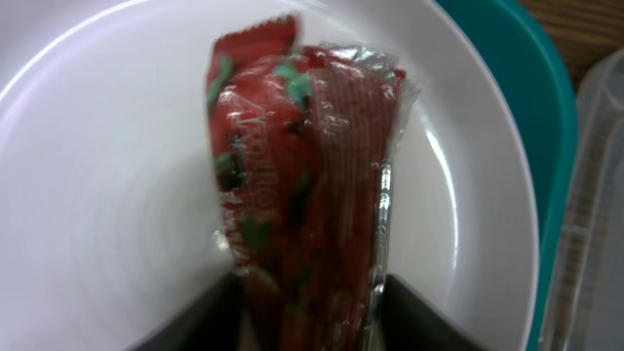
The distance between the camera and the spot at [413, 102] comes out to 3.7 inches.
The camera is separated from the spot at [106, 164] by 3.8 inches.
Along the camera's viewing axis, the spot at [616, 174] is 3.9 inches out.
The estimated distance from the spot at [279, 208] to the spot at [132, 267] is 2.1 inches.
